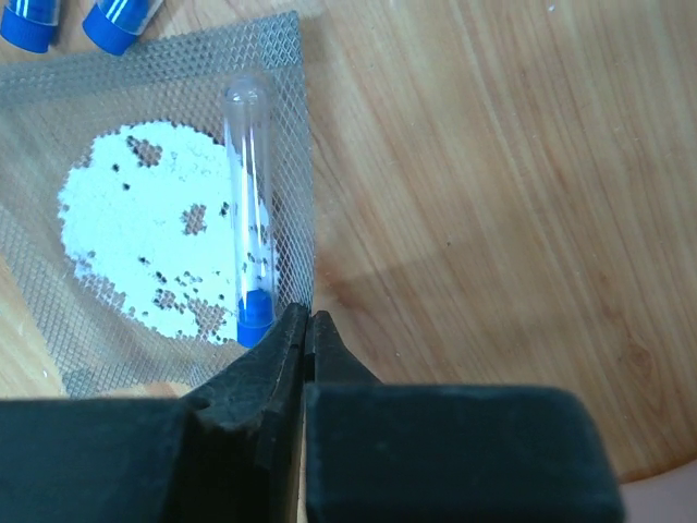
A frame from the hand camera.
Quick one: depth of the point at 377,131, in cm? I'd estimate 13.1 cm.
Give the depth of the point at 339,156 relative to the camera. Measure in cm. 13.6 cm from the camera.
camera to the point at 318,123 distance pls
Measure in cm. The depth is 13.3 cm.
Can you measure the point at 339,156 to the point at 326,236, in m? Approximately 0.026 m.
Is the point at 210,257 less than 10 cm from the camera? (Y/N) N
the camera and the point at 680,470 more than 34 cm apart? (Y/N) N
